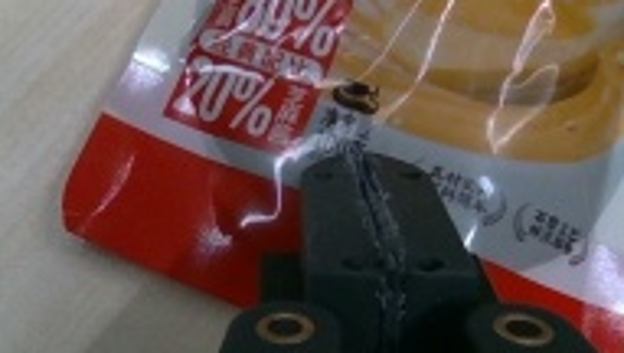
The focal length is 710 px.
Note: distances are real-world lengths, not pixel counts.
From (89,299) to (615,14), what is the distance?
104 mm

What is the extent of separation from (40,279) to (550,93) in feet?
0.300

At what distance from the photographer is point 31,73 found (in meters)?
0.123

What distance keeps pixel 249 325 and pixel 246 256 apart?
0.048 m

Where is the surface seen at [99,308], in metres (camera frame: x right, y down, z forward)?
(-0.035, 0.022, 0.115)

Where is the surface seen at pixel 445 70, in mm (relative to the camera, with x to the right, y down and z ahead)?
(23, -18, 120)

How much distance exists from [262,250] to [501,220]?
0.041 m

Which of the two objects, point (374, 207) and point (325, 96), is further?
point (325, 96)

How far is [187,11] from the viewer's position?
0.123 meters

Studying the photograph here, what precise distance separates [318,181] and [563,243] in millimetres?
51

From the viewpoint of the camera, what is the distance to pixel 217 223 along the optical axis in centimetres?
11.6

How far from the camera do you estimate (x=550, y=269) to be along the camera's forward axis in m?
0.122

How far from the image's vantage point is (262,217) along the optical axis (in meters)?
0.112

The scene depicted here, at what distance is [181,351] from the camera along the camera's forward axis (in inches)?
4.53

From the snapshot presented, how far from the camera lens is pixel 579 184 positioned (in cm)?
12.4

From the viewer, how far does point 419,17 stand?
4.74 inches

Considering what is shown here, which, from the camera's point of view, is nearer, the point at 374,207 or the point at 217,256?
the point at 374,207

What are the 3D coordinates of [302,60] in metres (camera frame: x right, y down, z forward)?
(-0.002, -0.019, 0.119)

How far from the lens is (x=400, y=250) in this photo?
0.076 m
